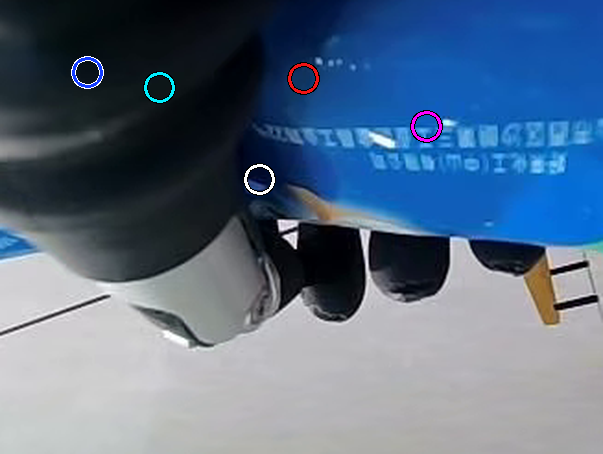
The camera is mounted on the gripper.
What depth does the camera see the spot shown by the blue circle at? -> 6.1 cm.
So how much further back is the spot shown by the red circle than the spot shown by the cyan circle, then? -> 2.5 cm.
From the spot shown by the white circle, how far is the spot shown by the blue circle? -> 5.0 cm.
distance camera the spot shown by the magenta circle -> 8.7 cm.
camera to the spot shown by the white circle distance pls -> 10.8 cm.
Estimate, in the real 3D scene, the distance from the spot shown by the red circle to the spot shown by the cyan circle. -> 3.1 cm.
